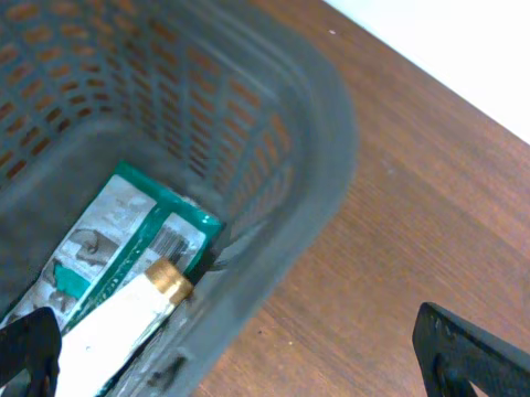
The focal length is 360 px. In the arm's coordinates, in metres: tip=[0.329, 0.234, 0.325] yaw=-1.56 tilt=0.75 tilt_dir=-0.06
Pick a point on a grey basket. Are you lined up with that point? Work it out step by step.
Grey basket: pixel (43, 89)
Where the gripper would land, going straight down: (228, 318)
Offset right in the image ≈ -0.179 m
Offset up in the image ≈ 0.204 m
Image right, in the arm's axes = (cos(yaw), sin(yaw)) = (cos(-1.56), sin(-1.56)) = (0.011, -1.000)
Image up, in the arm's axes = (-sin(yaw), cos(yaw)) = (1.000, 0.011)
Move = offset right * image right + offset up * image up = -0.179 * (0.011, -1.000) + 0.204 * (1.000, 0.011) = (0.202, 0.181) m
Goal = tip + move = (0.329, 0.234) + (0.202, 0.181) = (0.531, 0.415) m
Length of the move = sqrt(0.202^2 + 0.181^2) = 0.271 m
Lined up (within 0.02 m)? 0.271 >= 0.02, so no
